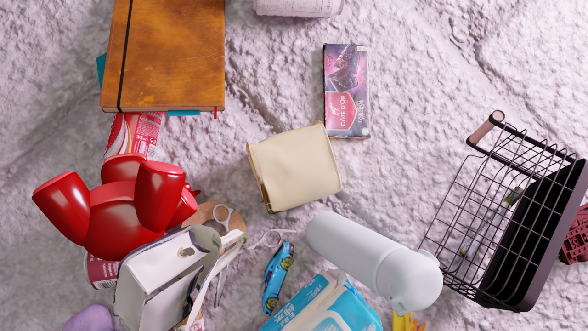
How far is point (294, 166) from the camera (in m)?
0.573
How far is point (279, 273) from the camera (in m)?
0.587
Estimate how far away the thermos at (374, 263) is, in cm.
53.9
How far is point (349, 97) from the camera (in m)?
0.657
